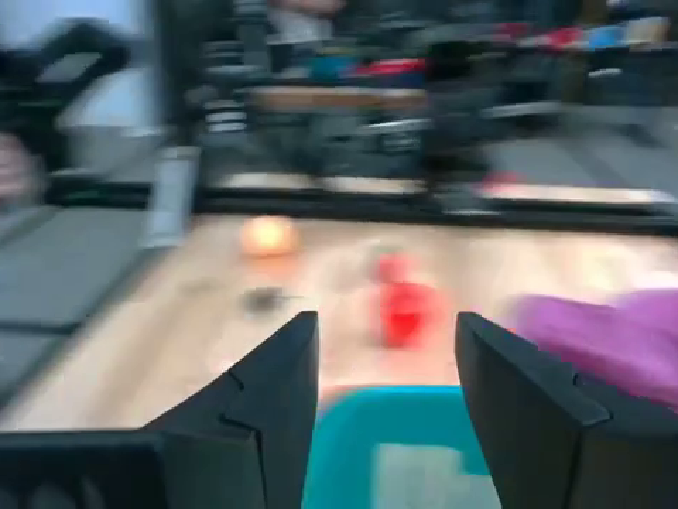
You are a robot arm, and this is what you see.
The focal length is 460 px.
Q: what is distance between the surface at (250, 249) and the surface at (362, 364)
Measure in inches.
A: 10.5 in
Q: the surface at (0, 129) or the surface at (569, 26) nearer to camera
A: the surface at (0, 129)
Q: Checking: how far is the surface at (362, 364) from my camera right now, in inches?
A: 17.1 in
Q: Estimate how far the surface at (0, 129) lies from the surface at (27, 416) in the physical scene. Measure in inches.
A: 16.3 in
Q: How far is the surface at (577, 123) from me, looking through this camera, in inches?
A: 160.7 in
Q: Kindly provide the distance between the surface at (569, 26) and the surface at (577, 123). Measure in inches.
A: 32.7 in
Q: So how far away from us is the surface at (182, 330) in this picture, in inches?
A: 19.0 in
Q: Out of the surface at (250, 249) and the surface at (27, 416), which one is the farther away?
A: the surface at (250, 249)
